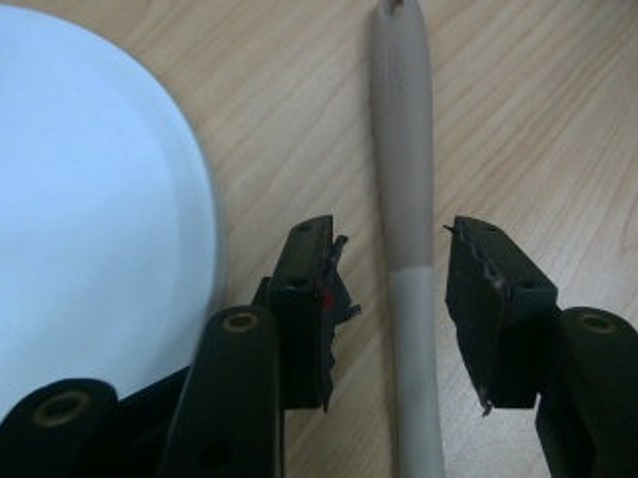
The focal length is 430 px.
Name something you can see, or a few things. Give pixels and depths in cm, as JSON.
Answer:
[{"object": "table", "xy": [629, 128], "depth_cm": 16.7}, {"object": "handle", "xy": [405, 200], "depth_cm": 14.7}]

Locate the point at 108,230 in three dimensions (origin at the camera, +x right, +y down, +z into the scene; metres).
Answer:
(-0.071, -0.003, 0.152)

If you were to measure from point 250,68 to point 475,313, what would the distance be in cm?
14.1

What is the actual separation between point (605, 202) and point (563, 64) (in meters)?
0.064

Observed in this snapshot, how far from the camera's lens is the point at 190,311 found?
143mm

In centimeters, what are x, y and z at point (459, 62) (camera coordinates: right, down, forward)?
(6.0, -7.5, 17.9)

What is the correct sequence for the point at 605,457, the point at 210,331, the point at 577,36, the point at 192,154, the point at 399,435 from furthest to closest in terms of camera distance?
the point at 577,36
the point at 192,154
the point at 399,435
the point at 210,331
the point at 605,457

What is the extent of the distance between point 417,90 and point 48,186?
135 mm

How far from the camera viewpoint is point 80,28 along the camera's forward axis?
175 mm

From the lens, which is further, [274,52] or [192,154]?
[274,52]

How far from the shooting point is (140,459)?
0.064 m

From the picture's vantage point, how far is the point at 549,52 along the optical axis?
7.06 inches

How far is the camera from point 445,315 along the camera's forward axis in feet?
0.489

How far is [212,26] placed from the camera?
0.188 metres

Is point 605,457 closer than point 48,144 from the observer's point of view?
Yes

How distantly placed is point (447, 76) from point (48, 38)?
0.517 ft

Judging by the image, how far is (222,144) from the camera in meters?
0.171

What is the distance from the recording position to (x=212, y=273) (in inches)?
5.75
